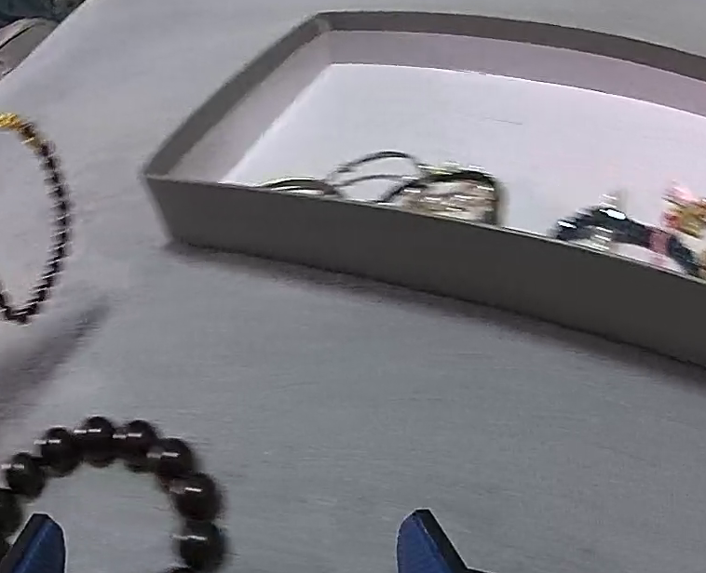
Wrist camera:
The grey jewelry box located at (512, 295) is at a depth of 0.187 metres.
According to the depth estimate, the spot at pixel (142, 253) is 0.241 metres from the camera.
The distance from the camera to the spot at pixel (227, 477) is 0.158 metres.
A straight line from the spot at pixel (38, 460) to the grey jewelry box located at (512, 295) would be 0.167 metres long.
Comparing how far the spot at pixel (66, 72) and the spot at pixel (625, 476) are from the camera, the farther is the spot at pixel (66, 72).
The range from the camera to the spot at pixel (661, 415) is 0.159 metres.
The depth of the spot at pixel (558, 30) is 0.289 metres.
